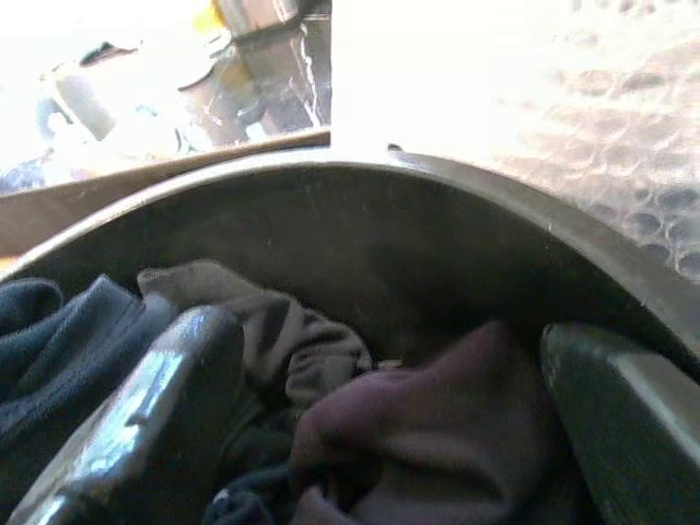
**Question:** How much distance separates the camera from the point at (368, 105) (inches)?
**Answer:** 7 inches.

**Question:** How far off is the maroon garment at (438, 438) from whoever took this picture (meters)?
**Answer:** 0.10 meters.

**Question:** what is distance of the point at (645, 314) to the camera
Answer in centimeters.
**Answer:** 9 centimeters.

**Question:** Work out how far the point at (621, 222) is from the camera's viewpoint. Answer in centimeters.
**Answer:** 13 centimeters.

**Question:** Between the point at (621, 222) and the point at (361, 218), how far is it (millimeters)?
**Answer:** 82 millimeters.

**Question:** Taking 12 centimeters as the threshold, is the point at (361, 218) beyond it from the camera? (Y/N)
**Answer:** Y.

